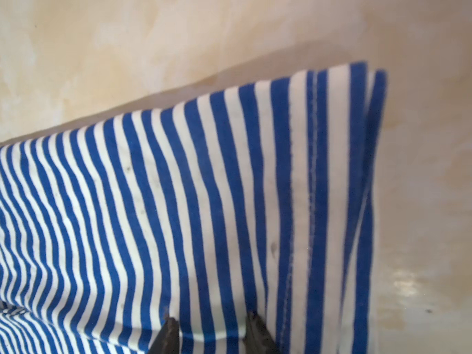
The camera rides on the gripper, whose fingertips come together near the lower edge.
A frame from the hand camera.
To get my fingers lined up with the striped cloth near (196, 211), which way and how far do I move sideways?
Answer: 0.7 centimeters to the left
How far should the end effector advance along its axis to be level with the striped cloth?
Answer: approximately 1.6 centimeters
